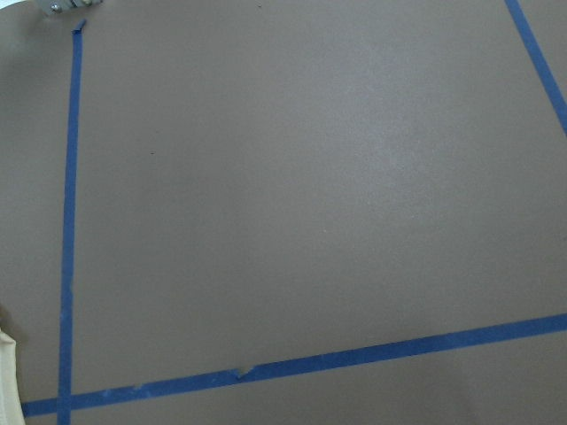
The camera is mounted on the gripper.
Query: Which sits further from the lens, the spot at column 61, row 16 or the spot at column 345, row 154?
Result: spot at column 61, row 16
